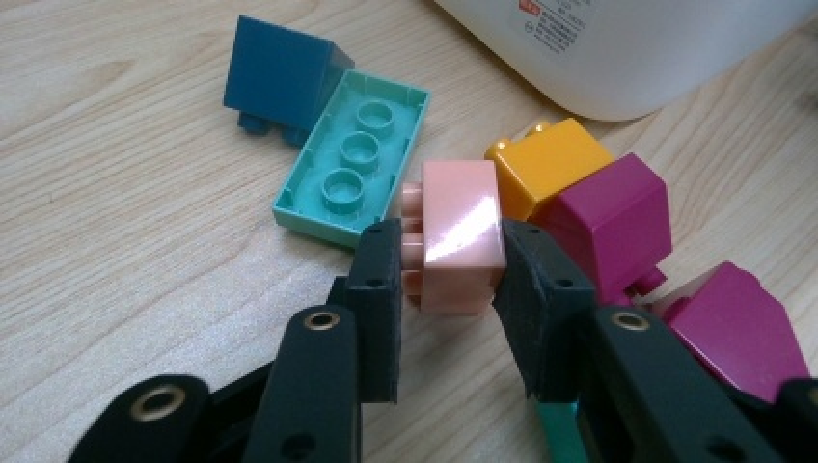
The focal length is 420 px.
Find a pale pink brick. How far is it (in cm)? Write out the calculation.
Location: (463, 236)
Edge pixels: (404, 237), (502, 237)
Apparent size = 502 - 404 = 98 px
True size: about 2.1 cm
Depth = focal length * true size / apparent size = 420 * 2.1 / 98 = 9.0 cm
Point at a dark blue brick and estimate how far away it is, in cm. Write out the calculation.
Location: (280, 80)
Edge pixels: (231, 67), (328, 98)
Apparent size = sqrt((328 - 231)^2 + (98 - 67)^2) = 102 px
True size: about 3.2 cm
Depth = focal length * true size / apparent size = 420 * 3.2 / 102 = 13.2 cm
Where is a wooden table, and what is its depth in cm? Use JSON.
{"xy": [118, 240], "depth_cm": 12.3}
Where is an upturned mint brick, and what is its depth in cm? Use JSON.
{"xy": [352, 159], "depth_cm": 13.2}
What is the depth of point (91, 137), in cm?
13.9
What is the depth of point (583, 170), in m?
0.116
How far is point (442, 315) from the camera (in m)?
0.123
